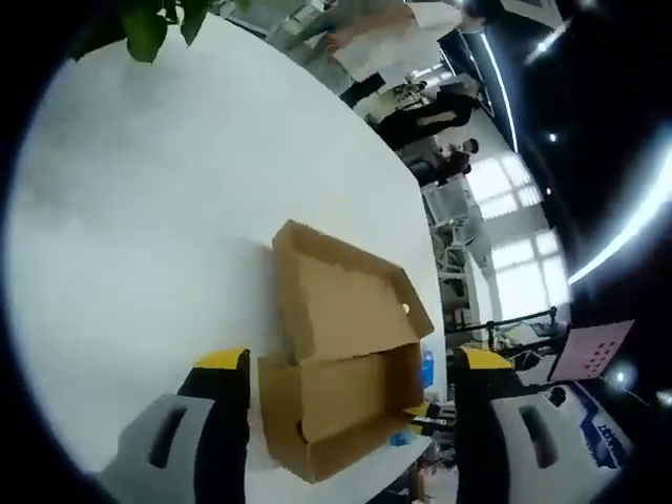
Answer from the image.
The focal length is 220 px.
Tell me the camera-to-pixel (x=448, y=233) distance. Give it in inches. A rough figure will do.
148 inches.

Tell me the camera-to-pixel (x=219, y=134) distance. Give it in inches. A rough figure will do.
11 inches.

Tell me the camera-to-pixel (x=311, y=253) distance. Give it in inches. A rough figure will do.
12 inches.

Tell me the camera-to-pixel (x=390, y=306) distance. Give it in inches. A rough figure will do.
16 inches.

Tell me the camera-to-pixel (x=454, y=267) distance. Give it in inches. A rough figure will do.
88 inches.

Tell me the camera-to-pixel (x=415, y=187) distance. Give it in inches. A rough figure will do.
40 inches.

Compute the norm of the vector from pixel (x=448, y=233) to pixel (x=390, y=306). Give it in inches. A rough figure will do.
151 inches.

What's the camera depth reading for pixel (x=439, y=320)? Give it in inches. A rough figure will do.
31 inches.

